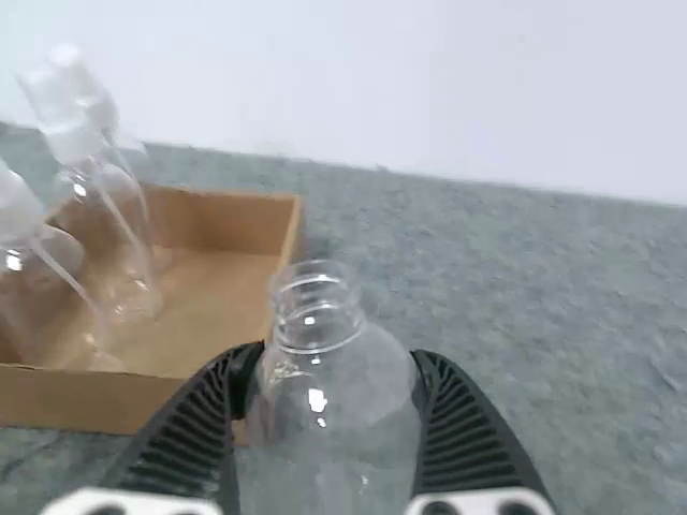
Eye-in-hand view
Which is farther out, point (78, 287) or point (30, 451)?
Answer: Point (78, 287)
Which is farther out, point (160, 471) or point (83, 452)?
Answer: Point (83, 452)
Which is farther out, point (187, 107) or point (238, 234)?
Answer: Point (187, 107)
